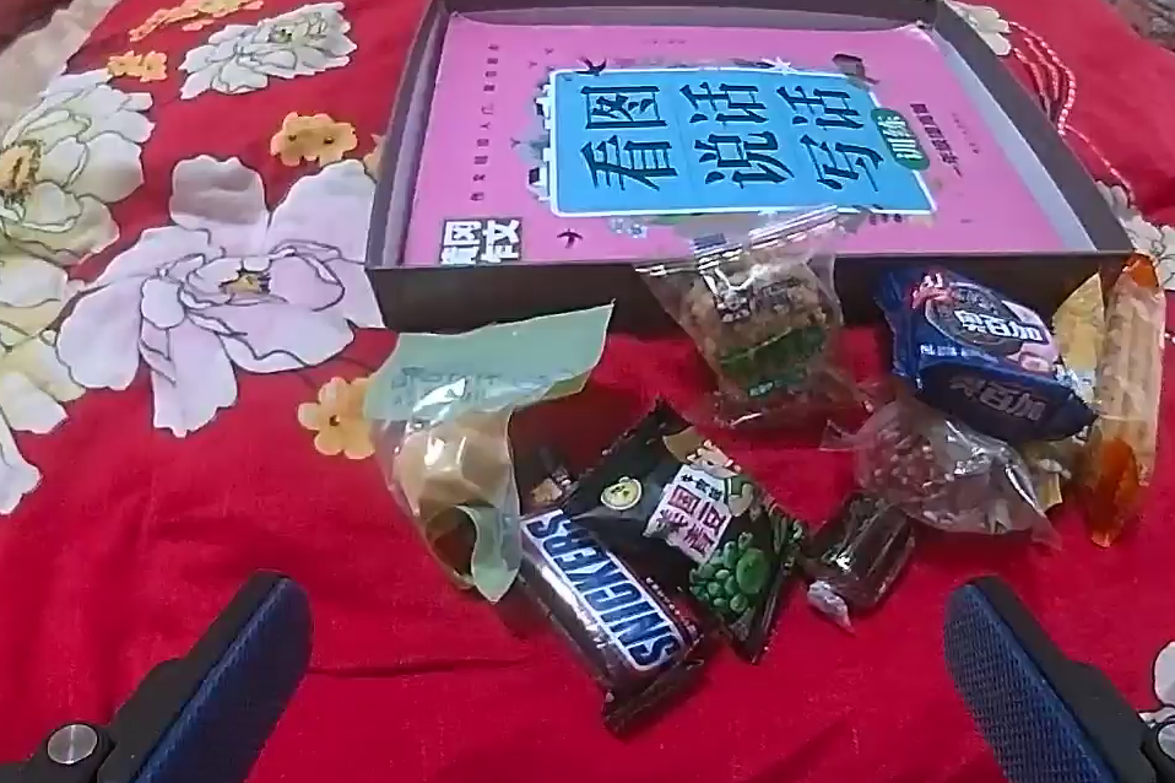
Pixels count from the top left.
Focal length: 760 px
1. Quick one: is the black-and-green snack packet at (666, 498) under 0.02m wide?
no
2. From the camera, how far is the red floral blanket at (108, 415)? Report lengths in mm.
Somewhere near 229mm.
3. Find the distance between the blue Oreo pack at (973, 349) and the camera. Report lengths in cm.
The depth is 20.5cm.
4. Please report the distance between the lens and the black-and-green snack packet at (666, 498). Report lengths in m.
Approximately 0.203m.
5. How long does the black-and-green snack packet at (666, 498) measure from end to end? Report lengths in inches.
About 2.6in, I think.
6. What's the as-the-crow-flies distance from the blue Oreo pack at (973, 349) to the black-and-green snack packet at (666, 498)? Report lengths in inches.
~3.9in
